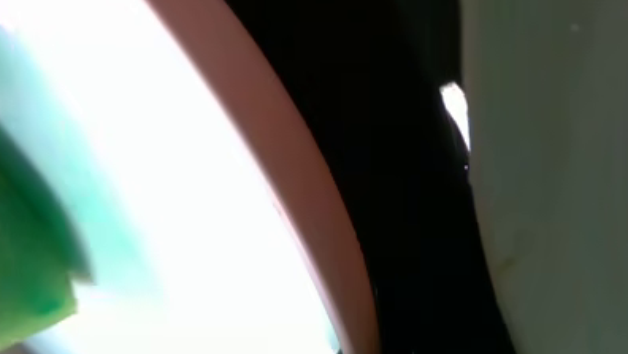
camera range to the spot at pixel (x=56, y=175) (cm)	11.8
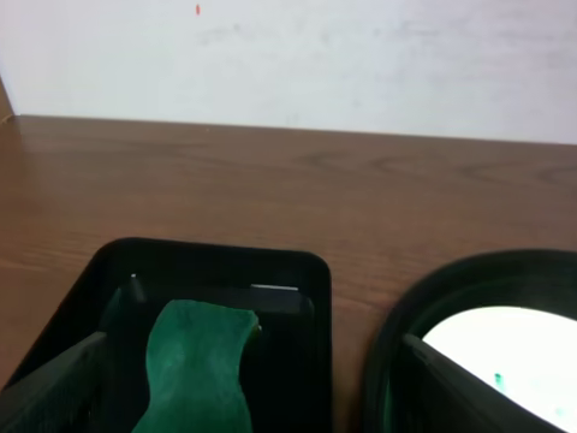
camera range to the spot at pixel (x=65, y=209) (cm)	41.6
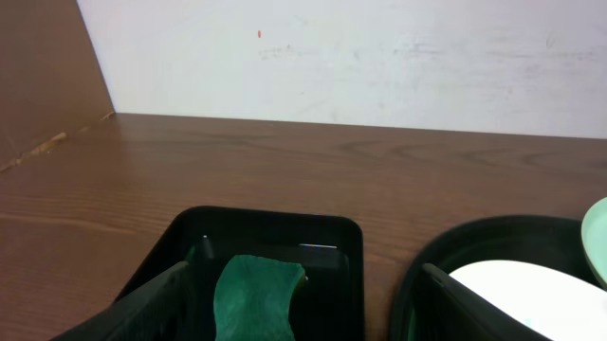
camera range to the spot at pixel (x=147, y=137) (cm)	57.0
